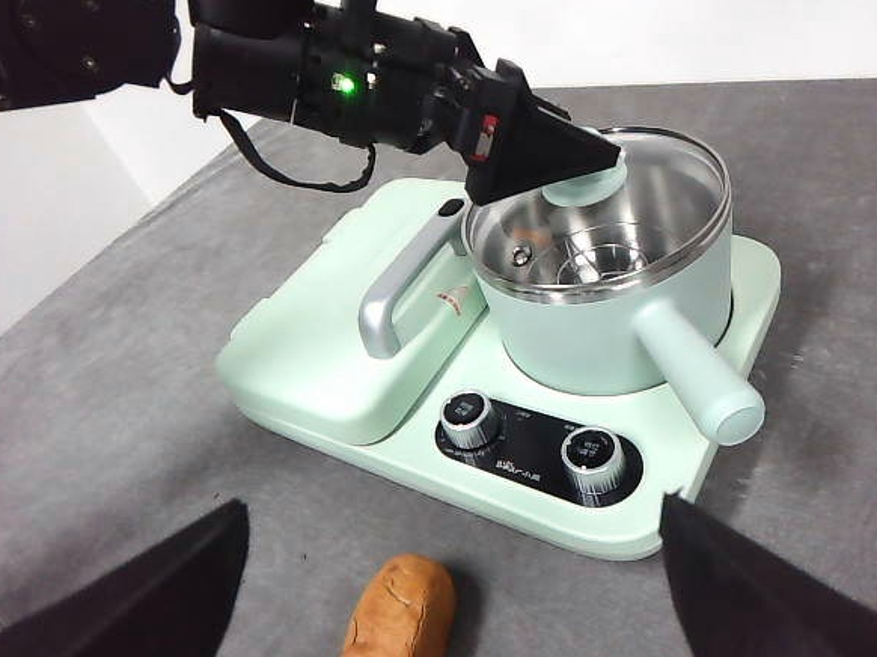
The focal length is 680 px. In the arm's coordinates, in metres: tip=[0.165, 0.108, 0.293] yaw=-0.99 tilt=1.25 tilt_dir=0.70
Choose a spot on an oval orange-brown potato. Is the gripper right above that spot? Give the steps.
Oval orange-brown potato: pixel (398, 635)
Spot straight below the gripper: below the image
Error right in the image ≈ -0.109 m
Error up in the image ≈ 0.103 m
Image right, in the arm's axes = (cos(yaw), sin(yaw)) = (cos(-0.99), sin(-0.99)) = (0.549, -0.836)
Image up, in the arm's axes = (-sin(yaw), cos(yaw)) = (0.836, 0.549)
Move = error right * image right + error up * image up = -0.109 * (0.549, -0.836) + 0.103 * (0.836, 0.549) = (0.026, 0.148) m
Goal = tip + move = (0.165, 0.108) + (0.026, 0.148) = (0.191, 0.256) m
Distance to move = sqrt(0.026^2 + 0.148^2) = 0.150 m
Lined up (within 0.02 m)? 0.150 >= 0.02, so no
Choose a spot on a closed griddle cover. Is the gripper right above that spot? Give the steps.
Closed griddle cover: pixel (323, 351)
Spot straight below the gripper: below the image
Error right in the image ≈ -0.159 m
Error up in the image ≈ 0.293 m
Image right, in the arm's axes = (cos(yaw), sin(yaw)) = (cos(-0.99), sin(-0.99)) = (0.549, -0.836)
Image up, in the arm's axes = (-sin(yaw), cos(yaw)) = (0.836, 0.549)
Move = error right * image right + error up * image up = -0.159 * (0.549, -0.836) + 0.293 * (0.836, 0.549) = (0.158, 0.294) m
Goal = tip + move = (0.165, 0.108) + (0.158, 0.294) = (0.323, 0.402) m
Distance to move = sqrt(0.158^2 + 0.294^2) = 0.334 m
Lined up (within 0.02 m)? 0.334 >= 0.02, so no
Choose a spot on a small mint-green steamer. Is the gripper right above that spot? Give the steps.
Small mint-green steamer: pixel (608, 336)
Spot straight below the gripper: below the image
Error right in the image ≈ 0.035 m
Error up in the image ≈ 0.221 m
Image right, in the arm's axes = (cos(yaw), sin(yaw)) = (cos(-0.99), sin(-0.99)) = (0.549, -0.836)
Image up, in the arm's axes = (-sin(yaw), cos(yaw)) = (0.836, 0.549)
Move = error right * image right + error up * image up = 0.035 * (0.549, -0.836) + 0.221 * (0.836, 0.549) = (0.204, 0.092) m
Goal = tip + move = (0.165, 0.108) + (0.204, 0.092) = (0.369, 0.200) m
Distance to move = sqrt(0.204^2 + 0.092^2) = 0.224 m
Lined up (within 0.02 m)? 0.224 >= 0.02, so no
